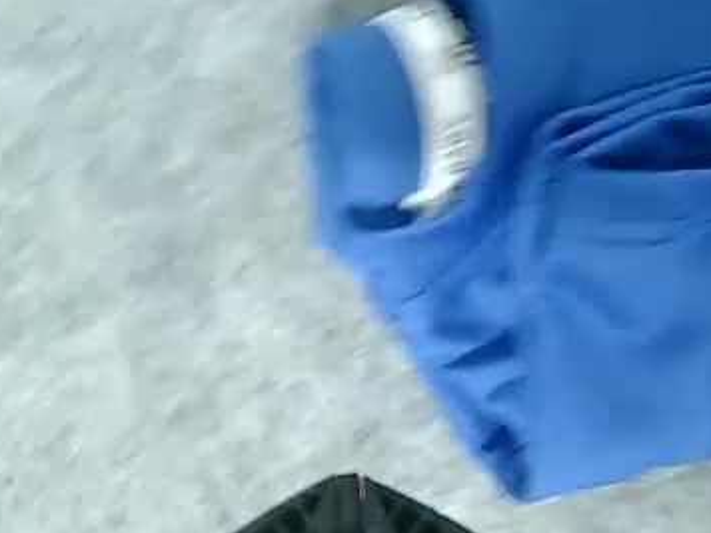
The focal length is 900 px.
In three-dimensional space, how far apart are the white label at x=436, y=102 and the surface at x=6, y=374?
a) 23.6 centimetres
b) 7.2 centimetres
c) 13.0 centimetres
c
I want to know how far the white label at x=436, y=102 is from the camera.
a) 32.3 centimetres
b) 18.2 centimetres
b
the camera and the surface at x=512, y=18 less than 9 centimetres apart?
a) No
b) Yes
a
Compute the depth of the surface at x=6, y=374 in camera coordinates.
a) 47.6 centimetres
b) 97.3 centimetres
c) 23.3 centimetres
c
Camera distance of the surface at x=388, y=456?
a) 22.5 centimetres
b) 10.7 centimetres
a
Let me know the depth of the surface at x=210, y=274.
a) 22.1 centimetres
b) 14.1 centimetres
a
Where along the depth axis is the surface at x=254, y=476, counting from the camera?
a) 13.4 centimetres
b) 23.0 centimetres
b
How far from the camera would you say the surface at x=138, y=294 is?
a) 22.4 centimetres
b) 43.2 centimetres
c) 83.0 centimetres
a
